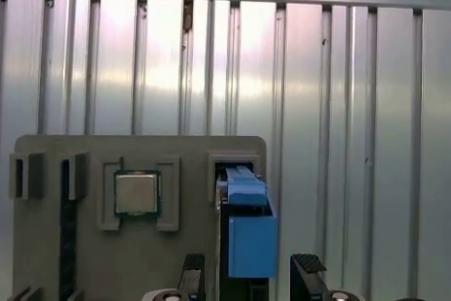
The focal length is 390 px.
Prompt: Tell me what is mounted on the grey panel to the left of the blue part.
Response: A small square chip with a metallic top and green edges is to the left of the blue part.

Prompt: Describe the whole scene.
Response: A grey panel with raised holders stands in front of a ridged, shiny metal surface. A square chip and a blue part are mounted on the panel. Dark gripper fingers show along the bottom edge.

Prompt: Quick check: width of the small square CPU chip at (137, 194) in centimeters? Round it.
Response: 3 centimetres

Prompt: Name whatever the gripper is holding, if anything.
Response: Nothing, as far as can be seen

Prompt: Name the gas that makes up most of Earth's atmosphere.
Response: Nitrogen

